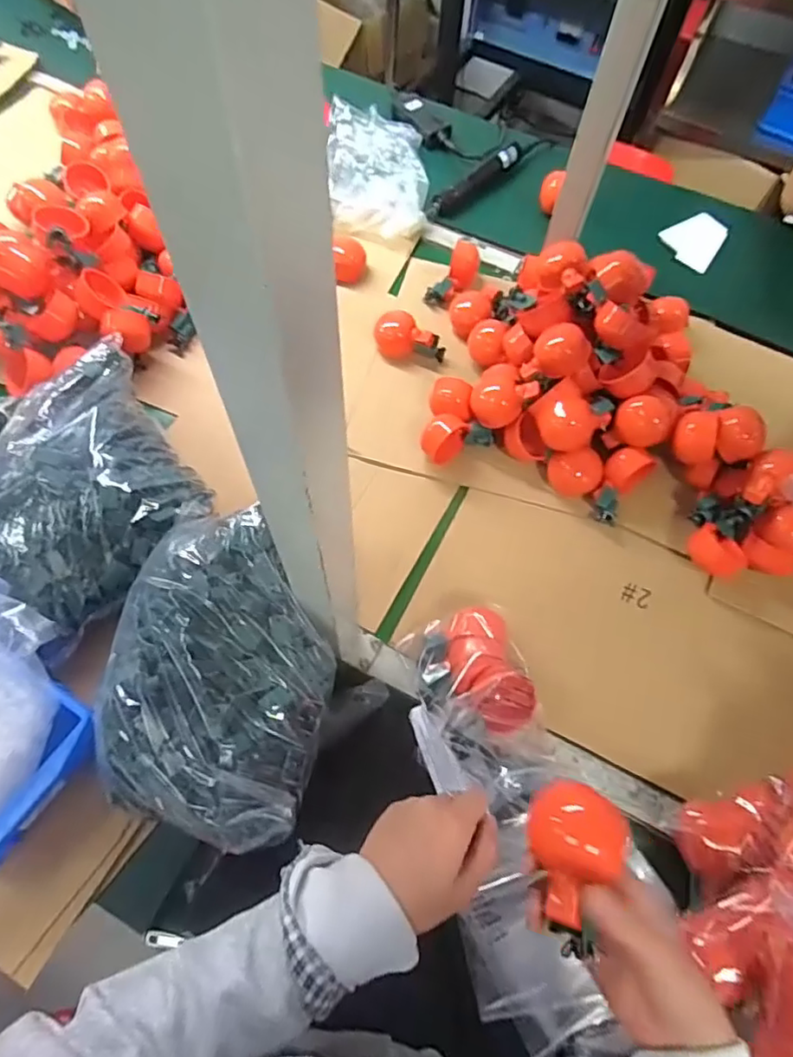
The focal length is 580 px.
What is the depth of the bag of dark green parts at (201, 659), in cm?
48.7
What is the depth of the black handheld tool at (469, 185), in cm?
95.6
